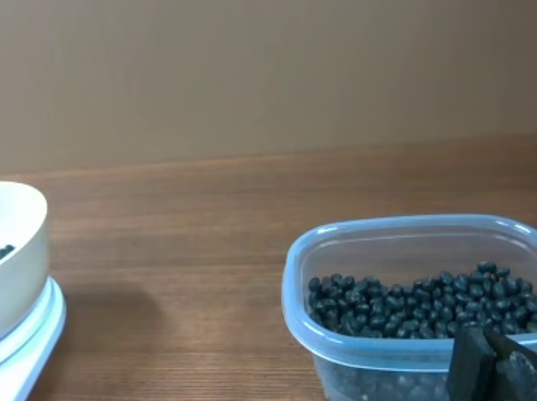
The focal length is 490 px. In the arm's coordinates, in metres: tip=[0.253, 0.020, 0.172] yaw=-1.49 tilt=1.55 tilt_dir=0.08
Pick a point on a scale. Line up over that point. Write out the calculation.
Scale: at (24, 349)
Where the gripper would land: below the picture
Offset right in the picture ≈ -0.161 m
Offset up in the picture ≈ 0.176 m
Picture right, in the arm's axes = (cos(yaw), sin(yaw)) = (cos(-1.49), sin(-1.49)) = (0.081, -0.997)
Picture up, in the arm's axes = (-sin(yaw), cos(yaw)) = (0.997, 0.081)
Move = offset right × picture right + offset up × picture up = -0.161 × (0.081, -0.997) + 0.176 × (0.997, 0.081) = (0.162, 0.175) m
Target = tip + move = (0.253, 0.020) + (0.162, 0.175) = (0.415, 0.195) m
Length of the move = √(0.162² + 0.175²) = 0.238 m
Already lined up (within 0.02 m)? 0.238 ≥ 0.02, so no
